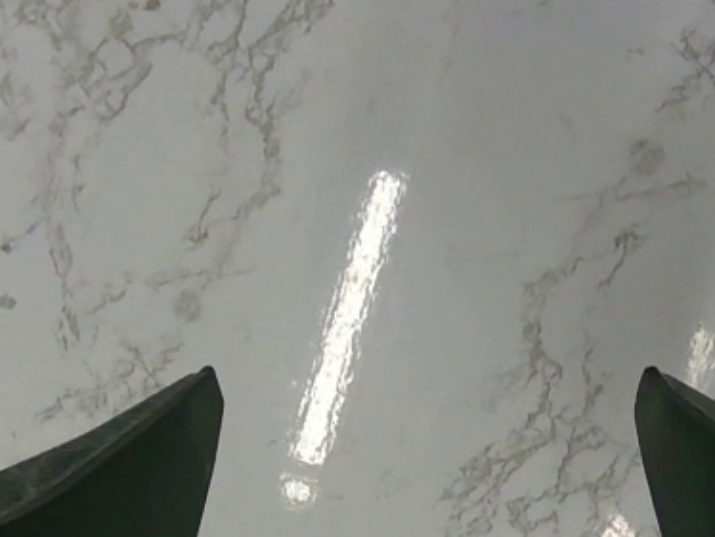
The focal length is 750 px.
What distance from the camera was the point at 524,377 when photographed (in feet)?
0.913

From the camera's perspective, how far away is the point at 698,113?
0.253 m

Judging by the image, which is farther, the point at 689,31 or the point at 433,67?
the point at 433,67

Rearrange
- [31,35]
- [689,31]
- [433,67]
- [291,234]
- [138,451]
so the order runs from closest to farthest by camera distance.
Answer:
[138,451] → [689,31] → [433,67] → [291,234] → [31,35]

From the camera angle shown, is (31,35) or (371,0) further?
(31,35)

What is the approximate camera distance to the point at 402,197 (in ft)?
0.953

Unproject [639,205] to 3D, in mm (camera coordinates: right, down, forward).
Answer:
(102, -23, 261)

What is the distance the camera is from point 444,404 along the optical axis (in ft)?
0.949

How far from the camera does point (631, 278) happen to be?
0.263 m

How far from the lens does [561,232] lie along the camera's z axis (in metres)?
0.271

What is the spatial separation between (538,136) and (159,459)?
0.197 m

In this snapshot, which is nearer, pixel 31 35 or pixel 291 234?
pixel 291 234

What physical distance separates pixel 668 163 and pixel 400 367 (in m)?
0.127

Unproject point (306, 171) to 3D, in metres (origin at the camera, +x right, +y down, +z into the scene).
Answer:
(-0.019, -0.039, 0.303)

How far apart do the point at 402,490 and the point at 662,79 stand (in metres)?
0.185

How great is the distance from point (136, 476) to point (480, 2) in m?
0.223

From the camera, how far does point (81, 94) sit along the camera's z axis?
33.5 centimetres

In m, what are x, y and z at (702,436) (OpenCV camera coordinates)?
(0.053, 0.026, 0.109)

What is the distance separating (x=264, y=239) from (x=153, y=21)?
0.337 ft

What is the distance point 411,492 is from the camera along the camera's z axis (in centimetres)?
29.6

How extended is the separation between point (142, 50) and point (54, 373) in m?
0.148

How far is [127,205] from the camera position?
1.086 feet

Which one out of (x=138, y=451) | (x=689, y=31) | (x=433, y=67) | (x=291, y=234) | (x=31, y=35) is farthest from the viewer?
(x=31, y=35)
